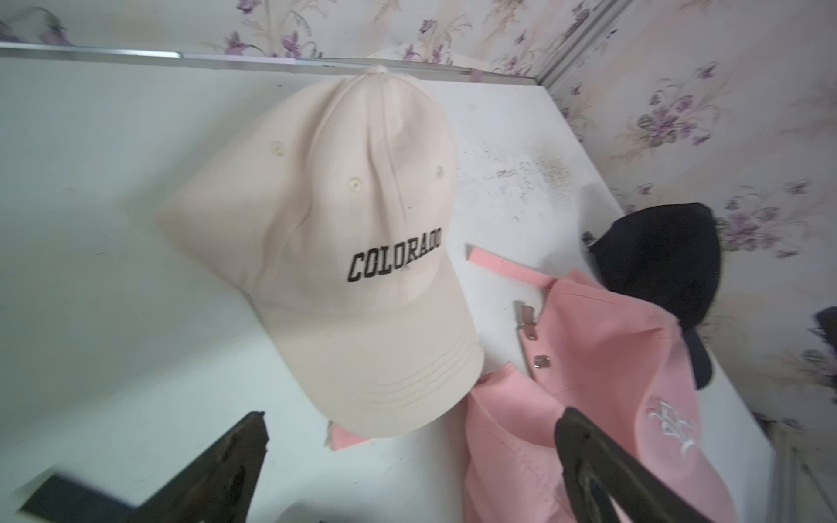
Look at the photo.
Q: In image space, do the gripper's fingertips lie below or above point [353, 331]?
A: below
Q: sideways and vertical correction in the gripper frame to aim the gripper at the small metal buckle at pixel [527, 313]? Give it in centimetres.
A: right: 12.3 and down: 10.4
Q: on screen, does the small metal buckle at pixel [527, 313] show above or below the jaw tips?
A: above
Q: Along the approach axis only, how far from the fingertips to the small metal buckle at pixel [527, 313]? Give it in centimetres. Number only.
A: 19.5
